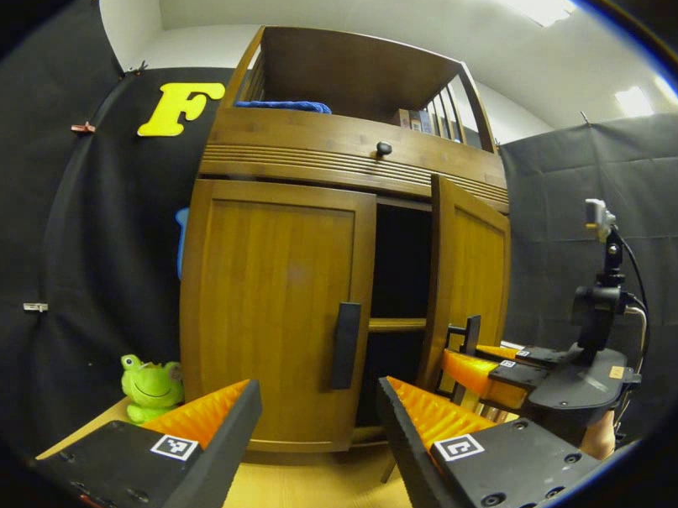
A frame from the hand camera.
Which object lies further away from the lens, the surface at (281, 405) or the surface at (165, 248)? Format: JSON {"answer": "surface at (165, 248)"}
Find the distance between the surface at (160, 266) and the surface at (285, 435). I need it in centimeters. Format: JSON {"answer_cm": 65.8}
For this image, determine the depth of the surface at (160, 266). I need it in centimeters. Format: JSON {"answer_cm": 70.2}
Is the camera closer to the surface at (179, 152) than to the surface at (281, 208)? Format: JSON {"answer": false}
